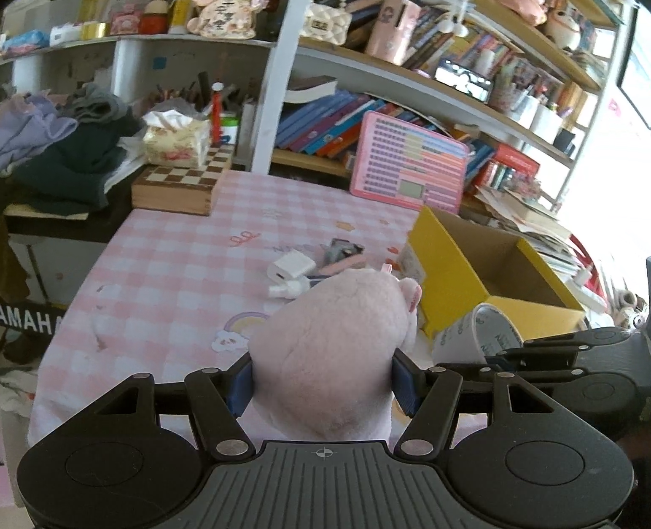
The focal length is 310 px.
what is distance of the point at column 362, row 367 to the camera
12.1 centimeters
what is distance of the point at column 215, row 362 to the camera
30.0 centimeters
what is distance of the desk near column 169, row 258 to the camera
40.4 centimeters
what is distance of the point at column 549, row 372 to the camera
13.8 centimeters
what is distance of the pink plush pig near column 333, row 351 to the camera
12.1 centimeters
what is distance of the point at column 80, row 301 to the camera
29.7 centimeters
